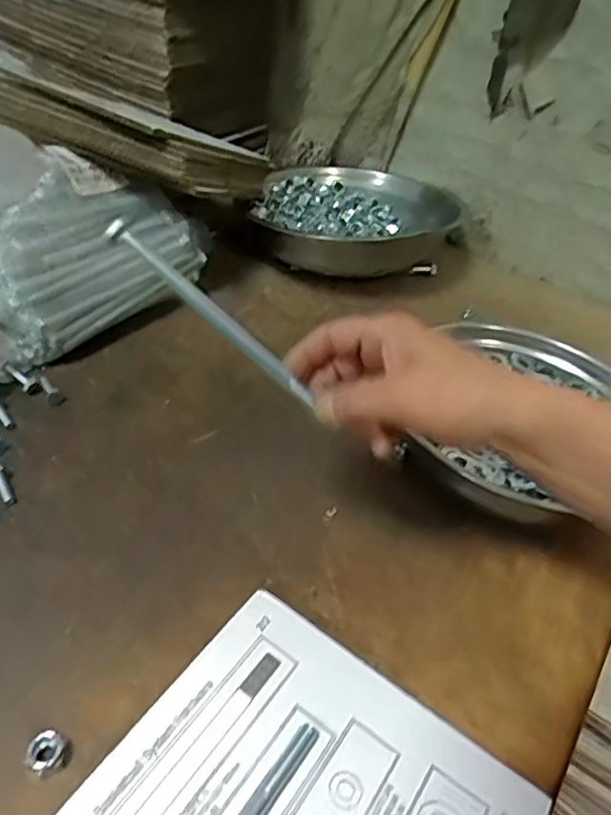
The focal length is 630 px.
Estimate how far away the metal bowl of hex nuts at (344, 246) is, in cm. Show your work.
Endpoints: (252, 210), (450, 235)
True span ≈ 23.6 cm
Apparent span = √((450 − 252)² + (235 − 210)²) = 200 px
Distance = focal length × true span / apparent span = 630 × 23.6 / 200 = 74.3 cm
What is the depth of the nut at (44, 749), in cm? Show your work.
Endpoints: (47, 729), (47, 774)
True span ≈ 2.3 cm
Apparent span = 774 − 729 = 45 px
Distance = focal length × true span / apparent span = 630 × 2.3 / 45 = 32.2 cm
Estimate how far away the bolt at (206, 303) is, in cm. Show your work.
Endpoints: (110, 224), (314, 406)
True span ≈ 15.5 cm
Apparent span = √((314 − 110)² + (406 − 224)²) = 273 px
Distance = focal length × true span / apparent span = 630 × 15.5 / 273 = 35.8 cm
